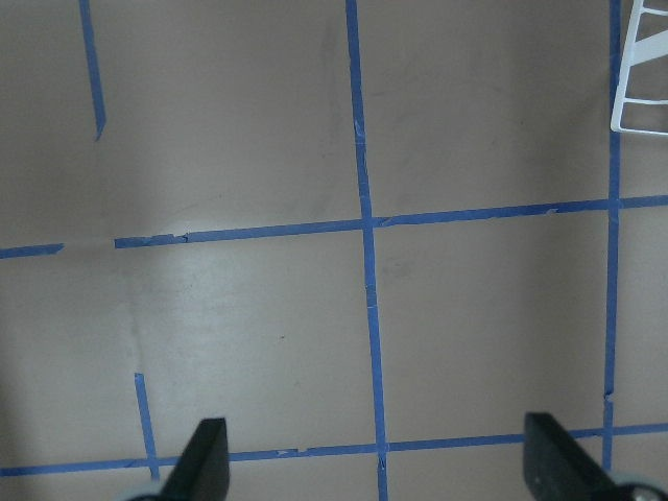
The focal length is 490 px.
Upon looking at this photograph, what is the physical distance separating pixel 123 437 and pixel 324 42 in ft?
1.48

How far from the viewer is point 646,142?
456 millimetres

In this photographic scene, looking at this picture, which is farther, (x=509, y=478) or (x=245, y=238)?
(x=509, y=478)

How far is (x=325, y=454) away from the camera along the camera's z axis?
516mm

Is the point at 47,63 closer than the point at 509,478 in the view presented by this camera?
Yes

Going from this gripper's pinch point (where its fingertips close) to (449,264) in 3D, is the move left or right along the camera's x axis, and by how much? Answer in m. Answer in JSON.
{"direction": "right", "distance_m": 0.100}

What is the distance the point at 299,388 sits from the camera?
504 mm

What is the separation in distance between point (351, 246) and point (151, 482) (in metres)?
0.34

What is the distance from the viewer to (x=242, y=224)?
1.557 ft

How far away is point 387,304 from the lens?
1.597ft

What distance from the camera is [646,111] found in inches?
17.72

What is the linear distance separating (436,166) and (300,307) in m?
0.19

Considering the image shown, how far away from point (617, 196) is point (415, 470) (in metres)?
0.34

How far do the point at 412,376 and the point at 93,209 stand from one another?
35.9cm

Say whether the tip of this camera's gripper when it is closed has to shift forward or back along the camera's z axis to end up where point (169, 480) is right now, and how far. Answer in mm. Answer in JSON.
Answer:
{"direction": "back", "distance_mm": 48}

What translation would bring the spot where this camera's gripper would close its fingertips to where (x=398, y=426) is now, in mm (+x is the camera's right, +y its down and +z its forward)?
(53, 127, 349)

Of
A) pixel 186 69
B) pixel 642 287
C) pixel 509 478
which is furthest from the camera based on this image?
pixel 509 478

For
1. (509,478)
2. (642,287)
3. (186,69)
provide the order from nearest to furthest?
(186,69)
(642,287)
(509,478)

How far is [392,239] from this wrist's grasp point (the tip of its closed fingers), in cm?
32.6

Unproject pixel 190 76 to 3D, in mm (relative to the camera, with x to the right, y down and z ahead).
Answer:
(-135, -162, 451)

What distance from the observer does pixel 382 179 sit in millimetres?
465

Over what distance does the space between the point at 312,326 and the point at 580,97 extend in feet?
1.10

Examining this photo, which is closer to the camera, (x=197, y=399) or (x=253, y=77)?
(x=253, y=77)

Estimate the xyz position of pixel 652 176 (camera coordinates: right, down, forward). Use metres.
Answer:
(0.302, -0.070, 0.462)

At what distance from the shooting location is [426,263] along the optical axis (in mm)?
479

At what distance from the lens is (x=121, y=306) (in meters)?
0.49

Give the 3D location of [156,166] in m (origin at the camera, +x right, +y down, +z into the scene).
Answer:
(-0.173, -0.081, 0.466)
